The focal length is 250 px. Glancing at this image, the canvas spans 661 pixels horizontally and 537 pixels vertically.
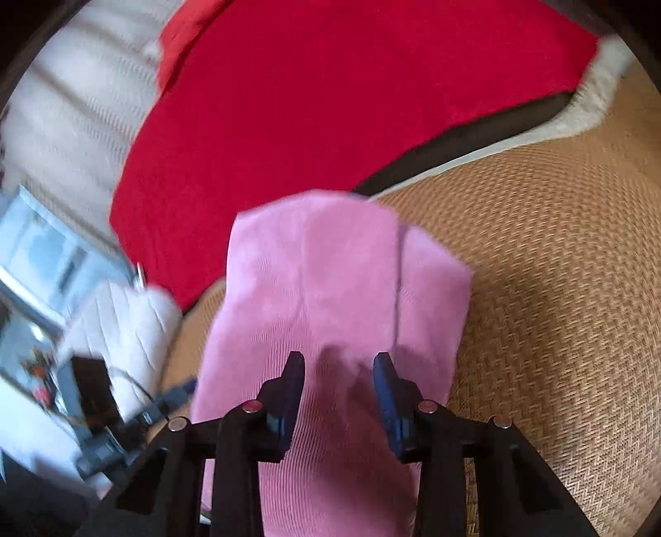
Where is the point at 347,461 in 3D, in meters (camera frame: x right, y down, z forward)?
(0.006, 0.086, 0.107)

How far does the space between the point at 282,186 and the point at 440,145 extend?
259mm

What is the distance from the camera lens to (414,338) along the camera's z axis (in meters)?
0.146

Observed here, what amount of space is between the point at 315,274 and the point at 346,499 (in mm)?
143

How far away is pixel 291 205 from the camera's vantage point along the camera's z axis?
228 millimetres

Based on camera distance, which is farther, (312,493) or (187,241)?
(187,241)

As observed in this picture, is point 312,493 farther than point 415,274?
No

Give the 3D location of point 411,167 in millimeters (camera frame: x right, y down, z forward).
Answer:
(104, -170, 310)

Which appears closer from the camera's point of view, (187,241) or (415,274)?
(415,274)

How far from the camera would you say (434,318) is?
0.152m

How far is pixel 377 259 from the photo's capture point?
0.167 metres

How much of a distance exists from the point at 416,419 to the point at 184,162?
61.8 cm

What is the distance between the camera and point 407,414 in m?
0.077

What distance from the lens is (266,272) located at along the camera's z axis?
209 mm

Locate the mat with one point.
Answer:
(557,289)

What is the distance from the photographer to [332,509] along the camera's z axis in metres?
0.087

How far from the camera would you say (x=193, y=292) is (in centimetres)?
60.3

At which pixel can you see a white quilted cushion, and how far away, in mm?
[123, 326], 604 mm

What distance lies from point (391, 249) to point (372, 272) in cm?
2.2
